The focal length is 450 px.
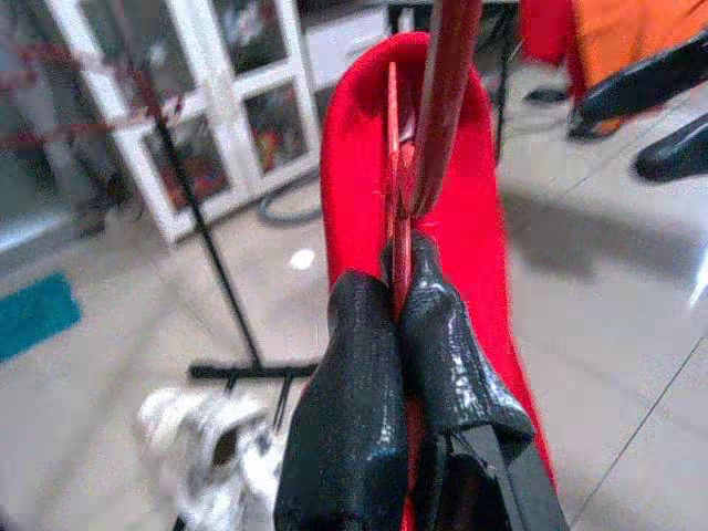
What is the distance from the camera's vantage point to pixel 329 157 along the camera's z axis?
14.0 cm

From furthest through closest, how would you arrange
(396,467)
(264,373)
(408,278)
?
(264,373) → (408,278) → (396,467)

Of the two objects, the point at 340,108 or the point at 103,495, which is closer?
the point at 340,108

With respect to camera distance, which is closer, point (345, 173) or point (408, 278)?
point (408, 278)

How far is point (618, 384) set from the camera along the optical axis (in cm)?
95.8

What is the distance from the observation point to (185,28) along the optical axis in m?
1.290

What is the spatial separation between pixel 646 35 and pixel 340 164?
0.818 m

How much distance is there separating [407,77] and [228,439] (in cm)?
84.5

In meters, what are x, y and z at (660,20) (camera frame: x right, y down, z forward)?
(0.479, -0.387, 0.707)

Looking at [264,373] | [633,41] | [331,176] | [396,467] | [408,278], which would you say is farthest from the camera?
[264,373]

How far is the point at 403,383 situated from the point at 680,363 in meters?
1.166

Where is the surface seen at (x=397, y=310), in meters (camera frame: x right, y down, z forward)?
(0.007, 0.008, 0.081)

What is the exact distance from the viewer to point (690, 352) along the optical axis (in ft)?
3.270

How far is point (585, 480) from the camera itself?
0.825 meters

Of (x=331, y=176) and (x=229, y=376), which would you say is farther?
(x=229, y=376)

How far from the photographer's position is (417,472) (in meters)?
0.062

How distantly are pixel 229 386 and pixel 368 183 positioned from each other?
100.5 centimetres

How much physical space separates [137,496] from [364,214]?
98.3cm

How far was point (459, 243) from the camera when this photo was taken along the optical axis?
14.7 centimetres

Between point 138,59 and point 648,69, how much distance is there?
2.176 feet

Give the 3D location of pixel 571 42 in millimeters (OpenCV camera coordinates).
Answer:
(385, -401, 803)

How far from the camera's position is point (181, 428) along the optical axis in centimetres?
89.2

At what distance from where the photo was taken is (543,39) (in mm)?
828
